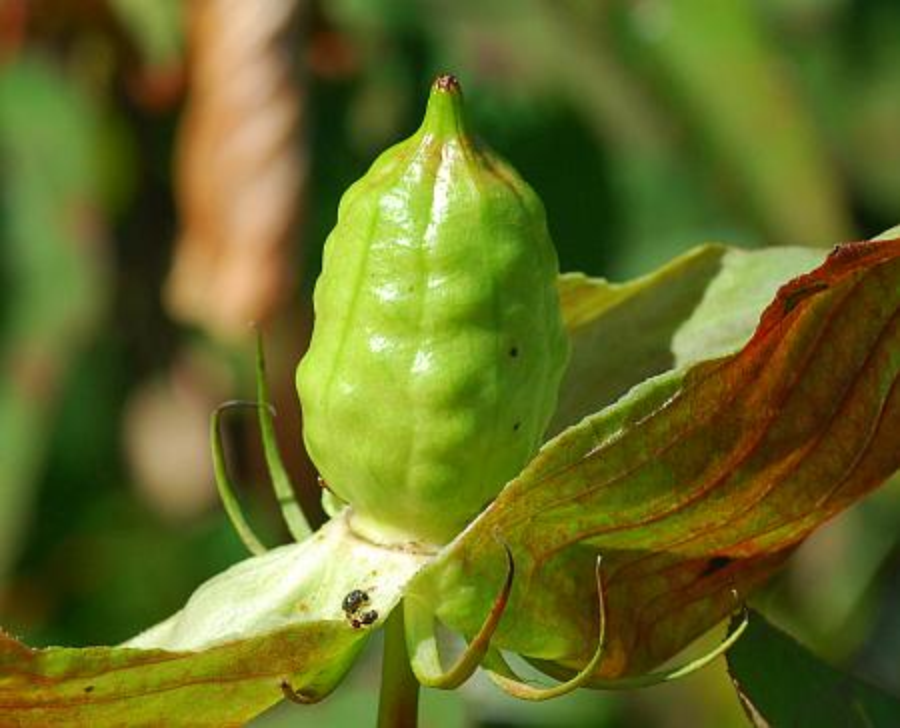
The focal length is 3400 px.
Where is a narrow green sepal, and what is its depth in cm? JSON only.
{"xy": [275, 455], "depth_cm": 24.6}
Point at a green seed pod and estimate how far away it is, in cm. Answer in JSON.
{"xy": [433, 333], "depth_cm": 23.2}
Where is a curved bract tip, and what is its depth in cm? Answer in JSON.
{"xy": [431, 645], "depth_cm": 23.5}
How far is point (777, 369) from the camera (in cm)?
22.9
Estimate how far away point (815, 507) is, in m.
0.238
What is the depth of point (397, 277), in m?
0.232
